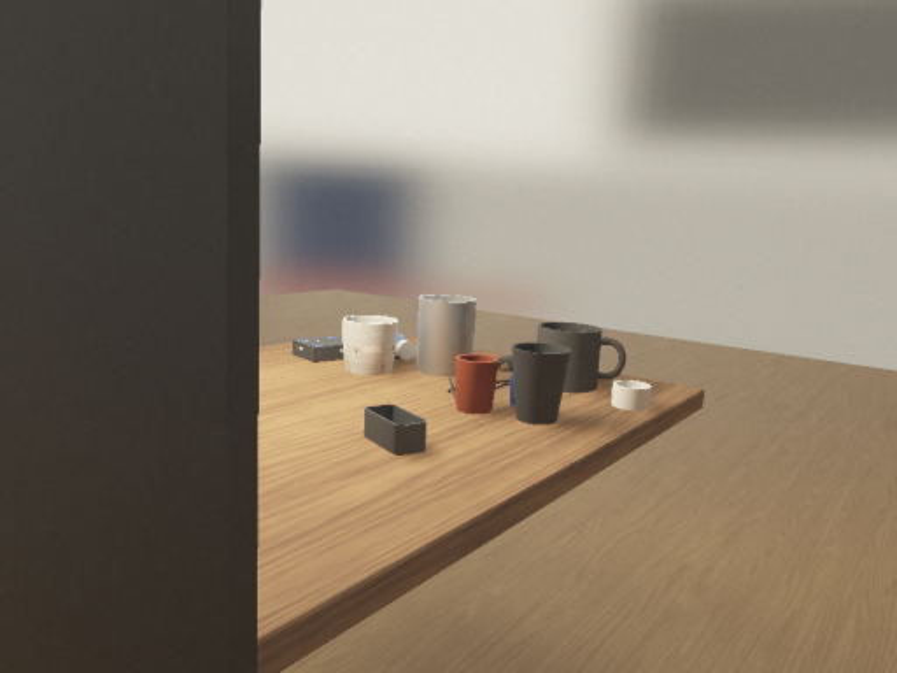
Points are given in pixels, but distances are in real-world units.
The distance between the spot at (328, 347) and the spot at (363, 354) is 11 centimeters.
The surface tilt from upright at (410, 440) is 0 degrees.
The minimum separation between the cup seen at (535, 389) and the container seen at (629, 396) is 10 centimeters.
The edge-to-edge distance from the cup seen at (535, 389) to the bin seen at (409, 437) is 15 centimeters.
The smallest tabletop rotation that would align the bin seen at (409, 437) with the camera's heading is 35 degrees.
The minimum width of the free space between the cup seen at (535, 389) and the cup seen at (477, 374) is 2 centimeters.
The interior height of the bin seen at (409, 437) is 3 centimeters.
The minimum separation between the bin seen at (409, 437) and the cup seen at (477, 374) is 12 centimeters.
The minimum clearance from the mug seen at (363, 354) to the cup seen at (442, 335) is 3 centimeters.
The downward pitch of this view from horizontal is 10 degrees.
